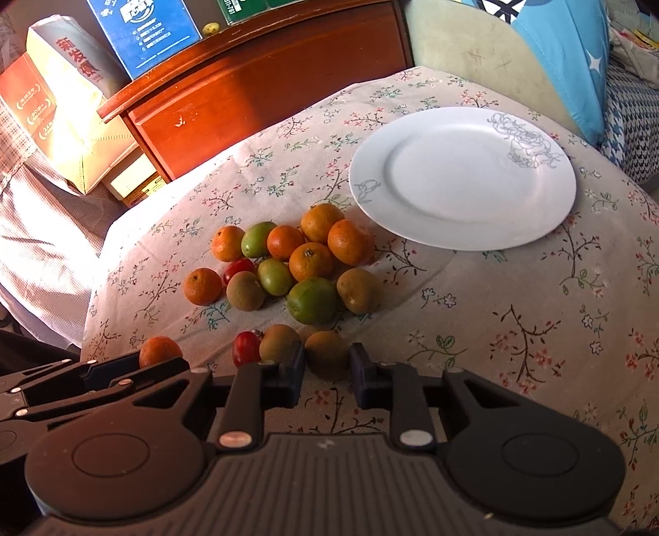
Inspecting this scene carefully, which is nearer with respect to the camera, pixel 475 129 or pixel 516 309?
pixel 516 309

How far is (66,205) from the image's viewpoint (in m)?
0.418

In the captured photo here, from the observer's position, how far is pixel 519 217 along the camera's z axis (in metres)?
0.188

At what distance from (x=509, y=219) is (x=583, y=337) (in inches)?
3.93

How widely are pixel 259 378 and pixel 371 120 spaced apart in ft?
1.134

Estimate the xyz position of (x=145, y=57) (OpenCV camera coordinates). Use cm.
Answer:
(-28.8, -35.2, 33.3)

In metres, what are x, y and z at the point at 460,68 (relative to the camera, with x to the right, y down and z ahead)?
(0.193, -0.298, 0.332)

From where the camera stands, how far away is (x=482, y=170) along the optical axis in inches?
9.13

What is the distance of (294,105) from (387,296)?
35.9 cm

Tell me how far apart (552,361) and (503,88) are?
33.4cm

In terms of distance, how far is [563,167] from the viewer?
0.190 m

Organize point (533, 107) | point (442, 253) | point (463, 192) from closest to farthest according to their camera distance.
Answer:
point (442, 253) < point (463, 192) < point (533, 107)

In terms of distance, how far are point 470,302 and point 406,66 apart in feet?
1.466

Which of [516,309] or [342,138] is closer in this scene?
[516,309]

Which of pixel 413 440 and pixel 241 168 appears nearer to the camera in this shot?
pixel 413 440

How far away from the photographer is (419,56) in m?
0.397

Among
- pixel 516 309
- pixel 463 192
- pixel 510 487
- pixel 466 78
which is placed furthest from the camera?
pixel 466 78

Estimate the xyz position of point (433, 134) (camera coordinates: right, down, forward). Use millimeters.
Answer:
(112, -147, 278)

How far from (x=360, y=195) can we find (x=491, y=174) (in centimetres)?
11.8

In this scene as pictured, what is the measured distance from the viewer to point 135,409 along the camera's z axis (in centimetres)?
6.0

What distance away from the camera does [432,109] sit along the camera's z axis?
0.289 metres

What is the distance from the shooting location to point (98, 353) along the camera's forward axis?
23.9 cm

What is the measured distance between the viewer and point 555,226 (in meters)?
0.166
